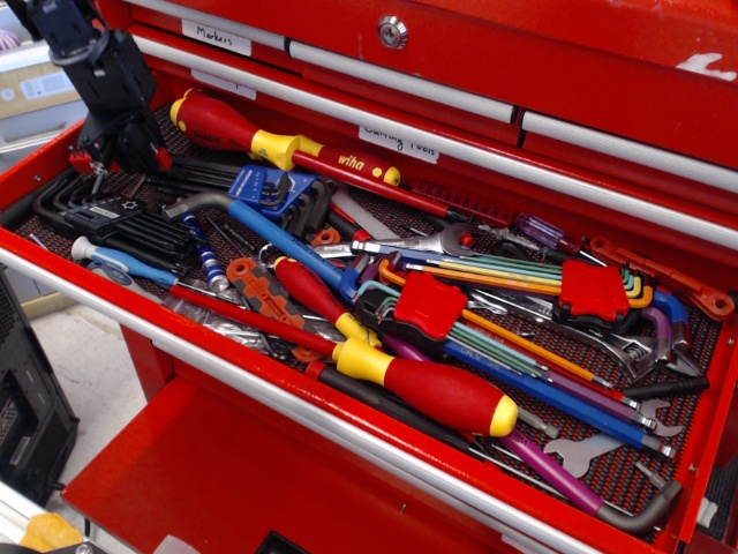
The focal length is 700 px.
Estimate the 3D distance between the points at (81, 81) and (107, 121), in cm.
3.2
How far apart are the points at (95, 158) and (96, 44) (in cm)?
7.6
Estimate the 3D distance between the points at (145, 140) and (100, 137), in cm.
4.6
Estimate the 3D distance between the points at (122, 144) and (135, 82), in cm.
5.2
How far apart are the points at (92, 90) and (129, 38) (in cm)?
4.5
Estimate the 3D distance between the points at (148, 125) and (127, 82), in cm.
6.2
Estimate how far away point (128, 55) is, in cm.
47.1
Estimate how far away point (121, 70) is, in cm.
47.0
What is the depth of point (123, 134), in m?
0.502
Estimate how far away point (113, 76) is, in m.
0.474
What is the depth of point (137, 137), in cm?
51.7
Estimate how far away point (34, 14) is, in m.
0.442
